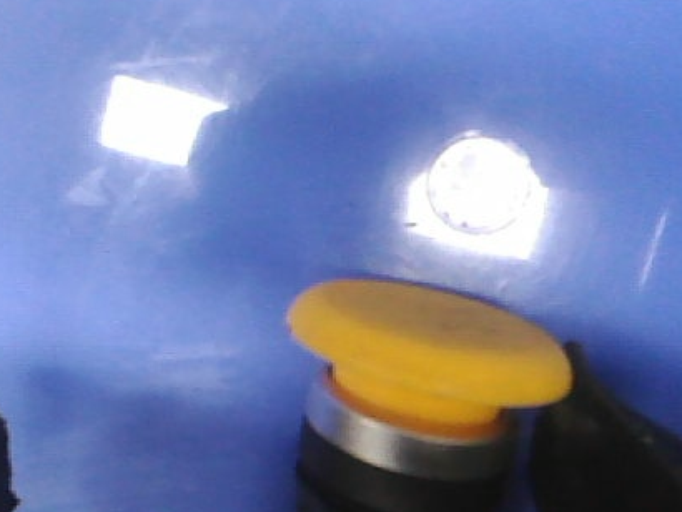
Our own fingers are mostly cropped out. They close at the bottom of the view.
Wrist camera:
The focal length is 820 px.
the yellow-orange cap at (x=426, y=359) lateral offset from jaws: right: 0.8 inches
